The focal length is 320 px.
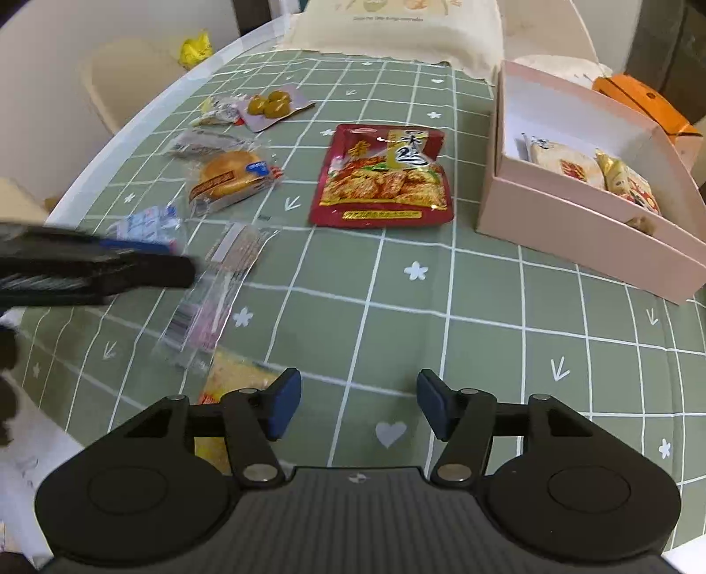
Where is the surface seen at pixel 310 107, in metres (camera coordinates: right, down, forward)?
(-0.046, -0.211, 0.316)

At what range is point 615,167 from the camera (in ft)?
0.668

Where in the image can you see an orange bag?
(644,106)

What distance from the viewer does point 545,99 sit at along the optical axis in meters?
0.248

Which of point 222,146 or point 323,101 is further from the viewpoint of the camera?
point 323,101

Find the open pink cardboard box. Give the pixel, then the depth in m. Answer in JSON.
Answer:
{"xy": [587, 234], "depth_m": 0.168}

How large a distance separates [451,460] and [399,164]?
0.693 feet

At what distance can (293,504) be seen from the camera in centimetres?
4.8

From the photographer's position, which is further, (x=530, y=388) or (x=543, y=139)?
(x=543, y=139)

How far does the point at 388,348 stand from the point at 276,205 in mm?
139

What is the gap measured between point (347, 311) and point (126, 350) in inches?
6.09

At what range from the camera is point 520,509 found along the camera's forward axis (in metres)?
0.043

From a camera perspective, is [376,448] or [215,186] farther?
[215,186]

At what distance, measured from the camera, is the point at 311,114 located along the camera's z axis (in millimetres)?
307

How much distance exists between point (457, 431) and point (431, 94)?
0.366 metres

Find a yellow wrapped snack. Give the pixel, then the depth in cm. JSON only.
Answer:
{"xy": [234, 379], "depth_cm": 15.6}

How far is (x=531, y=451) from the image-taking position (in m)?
0.058

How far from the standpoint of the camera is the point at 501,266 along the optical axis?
196 mm

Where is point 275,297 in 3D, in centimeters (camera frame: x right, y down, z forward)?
(-4.7, -0.1, 19.7)

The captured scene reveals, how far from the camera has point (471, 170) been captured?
0.243 meters
